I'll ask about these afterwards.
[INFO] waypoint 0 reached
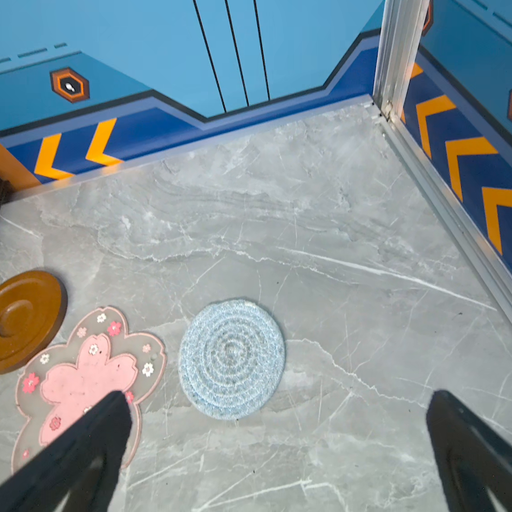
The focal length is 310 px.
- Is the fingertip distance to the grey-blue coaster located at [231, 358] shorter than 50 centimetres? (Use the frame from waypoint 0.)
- Yes
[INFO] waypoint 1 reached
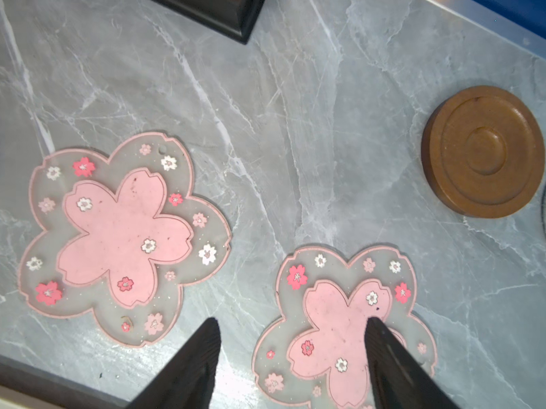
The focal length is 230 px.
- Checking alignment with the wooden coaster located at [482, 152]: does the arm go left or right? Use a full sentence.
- Aligning the TCP with the wooden coaster located at [482, 152] requires a shift to the right.
